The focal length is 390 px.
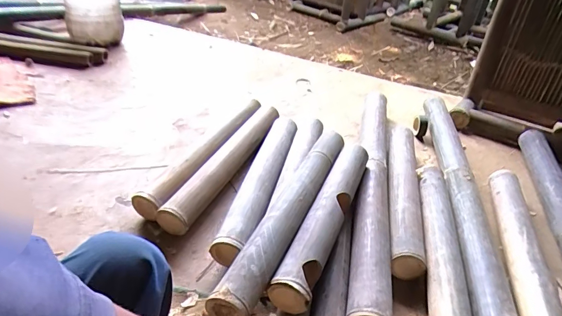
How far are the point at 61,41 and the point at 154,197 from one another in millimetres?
1064

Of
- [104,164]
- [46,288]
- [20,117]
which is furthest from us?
[20,117]

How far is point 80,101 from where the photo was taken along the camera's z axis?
129.6 cm

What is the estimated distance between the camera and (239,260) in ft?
2.126

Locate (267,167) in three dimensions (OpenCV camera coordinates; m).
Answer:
(-0.035, 0.024, 0.985)

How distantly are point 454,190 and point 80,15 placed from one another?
1497 mm

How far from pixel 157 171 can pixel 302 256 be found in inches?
21.22

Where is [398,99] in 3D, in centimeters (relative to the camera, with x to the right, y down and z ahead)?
(50.1, -24.9, 165.0)

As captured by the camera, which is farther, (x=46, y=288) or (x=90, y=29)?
(x=90, y=29)

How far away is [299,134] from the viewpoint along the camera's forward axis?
3.775ft

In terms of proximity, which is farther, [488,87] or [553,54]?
[488,87]

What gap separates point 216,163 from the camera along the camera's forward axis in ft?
3.248

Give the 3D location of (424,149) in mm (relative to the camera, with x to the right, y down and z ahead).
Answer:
(464, -29, 1250)

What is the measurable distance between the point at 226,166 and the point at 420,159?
23.07 inches

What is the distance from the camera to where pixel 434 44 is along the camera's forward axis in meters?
2.587

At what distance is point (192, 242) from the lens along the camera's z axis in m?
0.835

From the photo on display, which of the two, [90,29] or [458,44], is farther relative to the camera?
[458,44]

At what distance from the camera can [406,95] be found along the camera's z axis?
1653 mm

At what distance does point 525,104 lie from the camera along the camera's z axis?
1364 millimetres

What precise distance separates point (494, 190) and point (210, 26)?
2101mm

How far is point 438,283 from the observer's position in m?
0.747

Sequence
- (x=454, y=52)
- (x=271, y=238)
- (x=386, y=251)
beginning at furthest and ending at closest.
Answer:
(x=454, y=52)
(x=386, y=251)
(x=271, y=238)

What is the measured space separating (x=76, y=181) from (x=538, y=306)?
1.032 metres
